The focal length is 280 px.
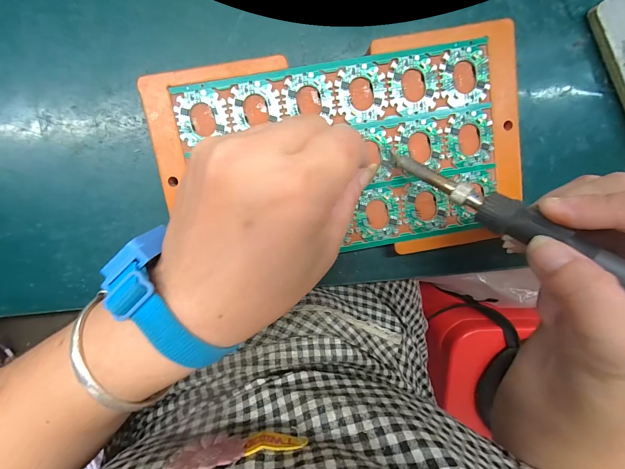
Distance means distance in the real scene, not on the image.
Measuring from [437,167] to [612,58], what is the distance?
0.14m

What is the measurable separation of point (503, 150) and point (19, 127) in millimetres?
325

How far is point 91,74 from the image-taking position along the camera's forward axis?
7.27 inches

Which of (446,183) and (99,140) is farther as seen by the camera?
(99,140)

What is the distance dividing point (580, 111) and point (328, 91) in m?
0.19

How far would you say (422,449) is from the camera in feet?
0.49

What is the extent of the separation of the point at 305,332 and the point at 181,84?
0.21m

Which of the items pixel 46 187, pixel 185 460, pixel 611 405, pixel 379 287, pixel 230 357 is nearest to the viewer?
pixel 185 460

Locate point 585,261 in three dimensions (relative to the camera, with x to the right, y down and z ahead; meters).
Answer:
(0.117, 0.011, 0.121)

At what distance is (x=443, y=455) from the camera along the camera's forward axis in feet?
0.48

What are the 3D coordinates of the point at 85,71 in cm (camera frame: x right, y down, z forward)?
(-14.7, -10.5, 18.4)

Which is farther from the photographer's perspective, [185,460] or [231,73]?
[231,73]

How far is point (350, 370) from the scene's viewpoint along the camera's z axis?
256mm

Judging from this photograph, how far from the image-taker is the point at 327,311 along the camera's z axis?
270 mm

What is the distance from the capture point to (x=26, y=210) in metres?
0.20

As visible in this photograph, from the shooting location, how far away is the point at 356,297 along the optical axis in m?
0.31

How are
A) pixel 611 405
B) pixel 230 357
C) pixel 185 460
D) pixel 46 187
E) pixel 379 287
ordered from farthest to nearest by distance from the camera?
pixel 379 287, pixel 230 357, pixel 46 187, pixel 611 405, pixel 185 460

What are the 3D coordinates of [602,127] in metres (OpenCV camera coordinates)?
(0.215, -0.079, 0.211)

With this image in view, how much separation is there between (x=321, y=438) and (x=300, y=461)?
0.087ft

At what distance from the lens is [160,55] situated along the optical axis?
190mm

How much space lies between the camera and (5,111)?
0.19 m

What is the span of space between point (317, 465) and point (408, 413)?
0.07 metres
